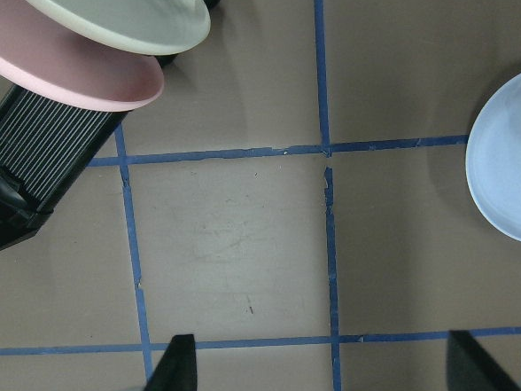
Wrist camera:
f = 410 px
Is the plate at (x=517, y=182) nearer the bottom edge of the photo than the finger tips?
No
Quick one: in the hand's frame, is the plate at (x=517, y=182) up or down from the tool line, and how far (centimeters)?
3.6 cm up
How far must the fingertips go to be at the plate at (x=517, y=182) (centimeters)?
Approx. 41.0 cm
